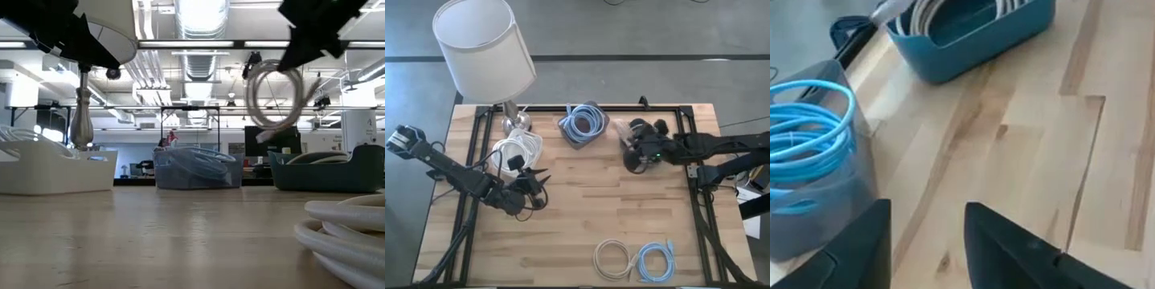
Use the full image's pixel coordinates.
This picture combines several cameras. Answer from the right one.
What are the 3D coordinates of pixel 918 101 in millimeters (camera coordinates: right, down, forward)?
(-54, -51, 470)

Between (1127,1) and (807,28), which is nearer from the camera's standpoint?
(1127,1)

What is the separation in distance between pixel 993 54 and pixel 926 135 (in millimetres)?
133

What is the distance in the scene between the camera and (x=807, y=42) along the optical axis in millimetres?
2850

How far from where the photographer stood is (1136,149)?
34.4cm

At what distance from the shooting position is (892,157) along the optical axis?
41.5cm

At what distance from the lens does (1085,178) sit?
0.336 metres

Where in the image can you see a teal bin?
[988,9]

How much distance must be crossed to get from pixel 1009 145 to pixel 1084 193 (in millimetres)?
84

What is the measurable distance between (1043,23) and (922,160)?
221mm

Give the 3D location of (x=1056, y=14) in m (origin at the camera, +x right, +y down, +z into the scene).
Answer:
(0.111, -0.160, 0.516)

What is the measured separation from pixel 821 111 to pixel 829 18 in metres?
2.940

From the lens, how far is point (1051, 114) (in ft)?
1.307

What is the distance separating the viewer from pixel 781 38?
306.2 cm

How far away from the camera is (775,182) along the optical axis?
32.7 cm

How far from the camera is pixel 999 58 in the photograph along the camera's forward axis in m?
0.485

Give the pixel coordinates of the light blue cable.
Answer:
[784,145]

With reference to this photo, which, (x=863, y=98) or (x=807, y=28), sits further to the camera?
(x=807, y=28)

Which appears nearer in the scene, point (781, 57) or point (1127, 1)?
point (1127, 1)
